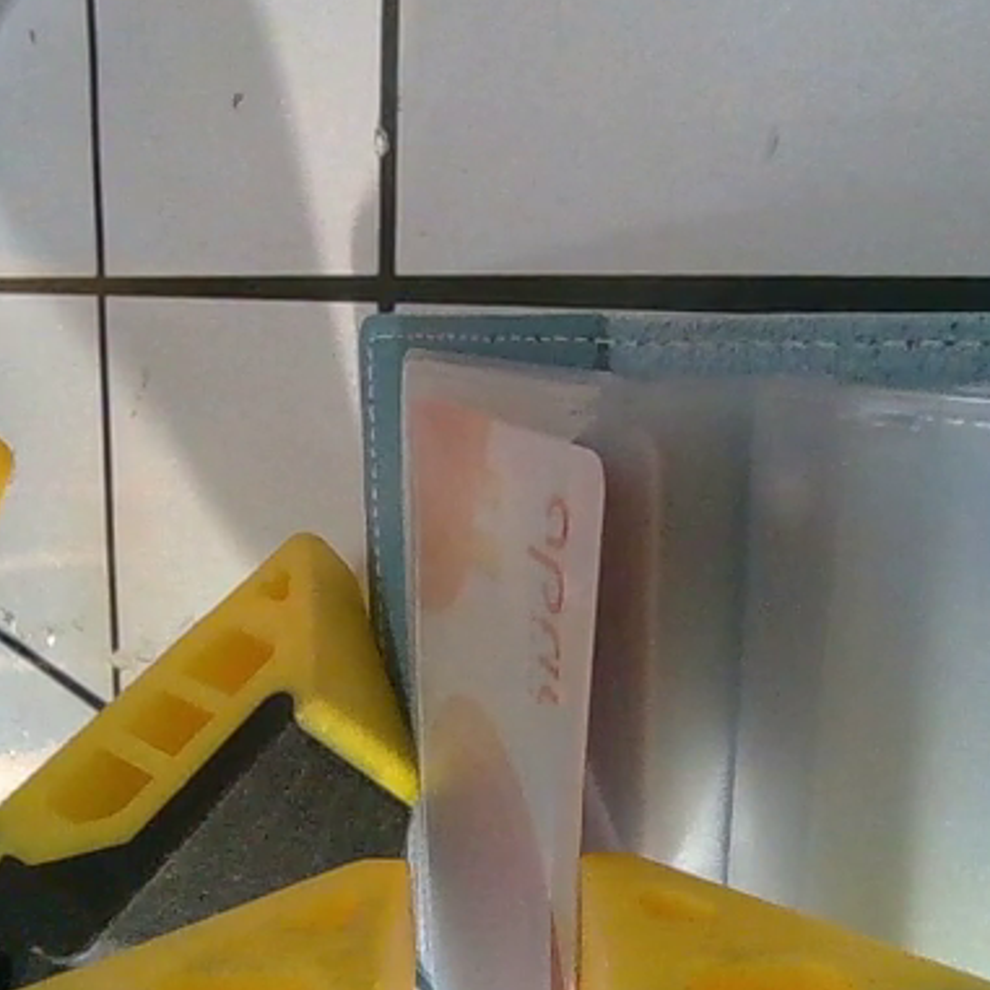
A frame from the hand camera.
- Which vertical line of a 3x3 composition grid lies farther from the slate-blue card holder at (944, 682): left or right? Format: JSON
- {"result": "left"}
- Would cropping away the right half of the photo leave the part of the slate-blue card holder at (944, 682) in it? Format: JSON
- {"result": "no"}
